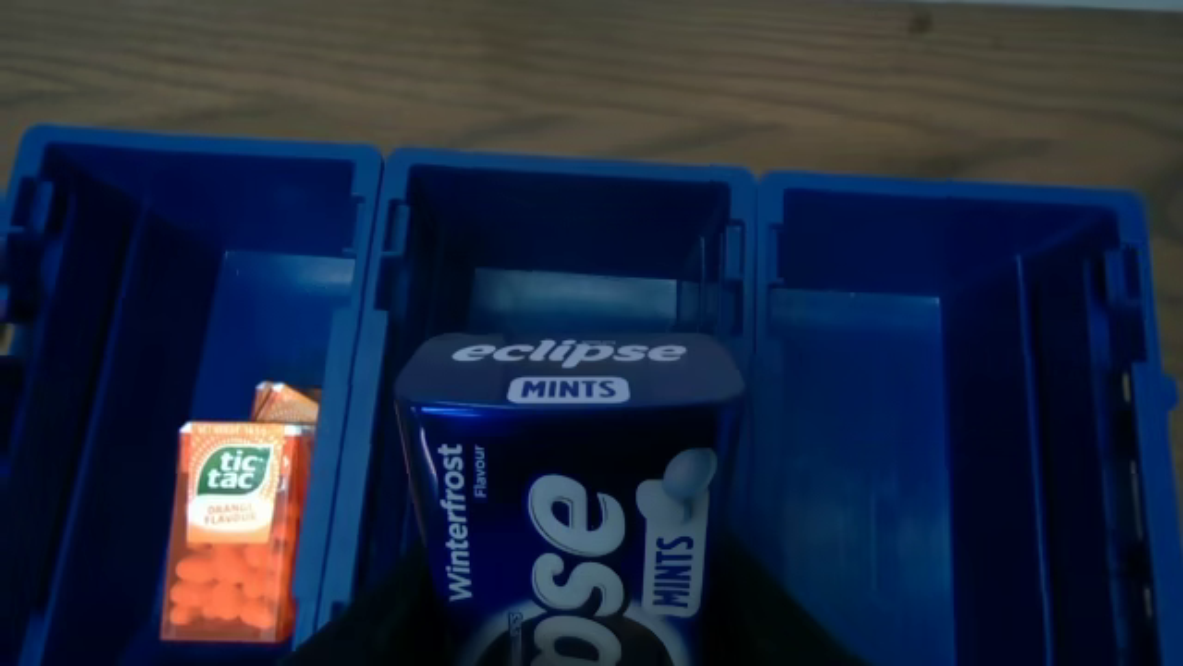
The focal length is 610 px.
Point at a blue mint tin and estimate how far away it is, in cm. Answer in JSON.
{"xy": [570, 470], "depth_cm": 6.3}
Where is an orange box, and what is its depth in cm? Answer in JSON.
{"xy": [231, 528], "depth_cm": 17.6}
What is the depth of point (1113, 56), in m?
0.265
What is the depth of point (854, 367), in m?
0.232
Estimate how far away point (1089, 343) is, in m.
0.163
